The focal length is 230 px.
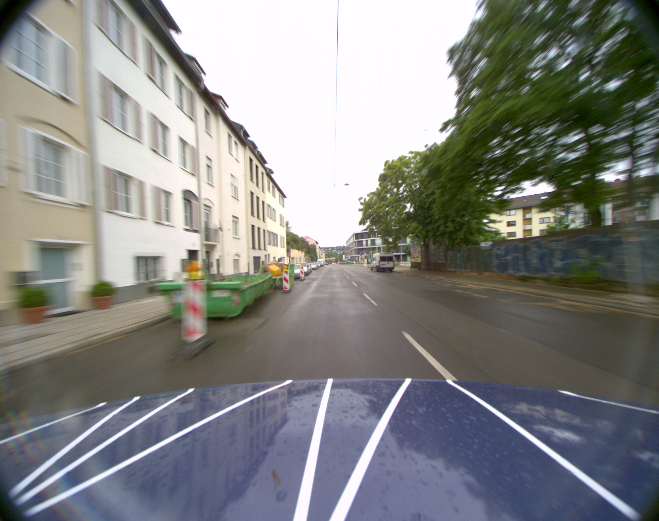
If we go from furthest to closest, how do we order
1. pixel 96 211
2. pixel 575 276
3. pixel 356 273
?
pixel 356 273, pixel 575 276, pixel 96 211

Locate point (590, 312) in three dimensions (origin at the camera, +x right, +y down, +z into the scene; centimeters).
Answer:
(776, 148, 692)

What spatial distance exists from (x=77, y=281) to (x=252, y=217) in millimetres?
15684

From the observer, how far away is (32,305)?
573cm

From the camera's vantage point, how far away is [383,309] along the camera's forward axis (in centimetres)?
818

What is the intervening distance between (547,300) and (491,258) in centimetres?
734

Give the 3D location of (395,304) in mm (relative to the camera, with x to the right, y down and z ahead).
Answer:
(2561, 1611, 9126)

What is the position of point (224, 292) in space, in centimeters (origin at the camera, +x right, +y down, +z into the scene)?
(-269, 74, 585)

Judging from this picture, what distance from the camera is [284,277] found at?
14136 mm

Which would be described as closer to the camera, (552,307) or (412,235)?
(552,307)

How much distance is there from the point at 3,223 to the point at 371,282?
16.9m

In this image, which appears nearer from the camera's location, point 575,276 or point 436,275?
point 575,276

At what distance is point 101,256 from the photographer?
8121 millimetres

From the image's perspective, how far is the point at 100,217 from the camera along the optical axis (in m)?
8.11

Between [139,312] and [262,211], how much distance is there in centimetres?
1928

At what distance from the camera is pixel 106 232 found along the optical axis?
27.4ft

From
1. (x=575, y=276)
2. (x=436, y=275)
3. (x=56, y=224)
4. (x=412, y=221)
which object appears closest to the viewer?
(x=56, y=224)

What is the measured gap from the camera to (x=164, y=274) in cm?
1108

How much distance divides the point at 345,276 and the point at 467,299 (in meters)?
16.0

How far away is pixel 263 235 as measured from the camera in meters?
25.7

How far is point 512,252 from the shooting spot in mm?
13404

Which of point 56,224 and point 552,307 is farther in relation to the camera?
point 552,307

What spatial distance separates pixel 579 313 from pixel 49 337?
13.8m
